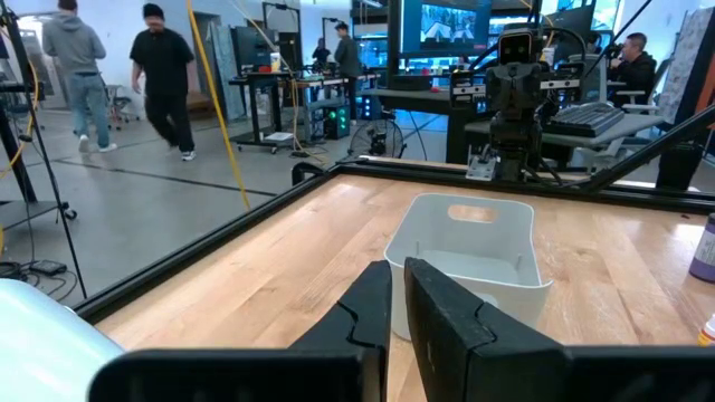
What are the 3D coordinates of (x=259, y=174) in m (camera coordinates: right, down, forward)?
(-1.025, -0.308, 3.682)

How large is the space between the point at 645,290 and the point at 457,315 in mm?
457

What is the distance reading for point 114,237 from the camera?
2.410 meters

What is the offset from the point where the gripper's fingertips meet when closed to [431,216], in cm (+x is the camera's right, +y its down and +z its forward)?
(8.1, -0.5, 35.4)

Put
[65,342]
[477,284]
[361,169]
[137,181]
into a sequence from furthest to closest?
[137,181] → [361,169] → [477,284] → [65,342]

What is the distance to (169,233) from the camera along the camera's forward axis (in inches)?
96.67

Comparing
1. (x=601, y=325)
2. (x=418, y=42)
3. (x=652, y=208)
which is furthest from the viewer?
(x=418, y=42)

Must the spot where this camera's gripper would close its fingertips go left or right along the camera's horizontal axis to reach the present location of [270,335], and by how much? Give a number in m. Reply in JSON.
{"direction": "left", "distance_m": 0.095}

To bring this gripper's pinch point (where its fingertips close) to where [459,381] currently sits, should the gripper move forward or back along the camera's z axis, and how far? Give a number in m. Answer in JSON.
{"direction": "back", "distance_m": 0.045}

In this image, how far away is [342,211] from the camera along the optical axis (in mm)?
629

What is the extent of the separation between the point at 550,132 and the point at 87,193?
147.13 inches

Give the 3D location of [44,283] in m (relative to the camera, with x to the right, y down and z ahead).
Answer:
(-1.715, 0.423, 1.941)

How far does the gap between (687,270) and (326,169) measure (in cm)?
61.8

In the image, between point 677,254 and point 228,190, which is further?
point 228,190

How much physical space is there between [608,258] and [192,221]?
2.681 metres

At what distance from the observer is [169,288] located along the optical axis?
0.417m

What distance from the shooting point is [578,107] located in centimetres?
114.8

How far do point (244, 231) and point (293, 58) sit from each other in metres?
4.395

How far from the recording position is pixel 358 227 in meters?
0.569

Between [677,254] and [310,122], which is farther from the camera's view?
[310,122]

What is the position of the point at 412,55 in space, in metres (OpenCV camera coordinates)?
(0.184, -0.527, 1.269)

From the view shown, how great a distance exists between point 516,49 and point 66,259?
2.631 m

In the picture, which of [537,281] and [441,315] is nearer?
[441,315]

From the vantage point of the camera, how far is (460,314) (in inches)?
2.75

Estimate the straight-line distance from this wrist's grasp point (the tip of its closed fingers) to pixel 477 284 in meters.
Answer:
0.193

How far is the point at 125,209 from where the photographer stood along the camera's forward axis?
287.7cm

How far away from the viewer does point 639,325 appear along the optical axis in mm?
350
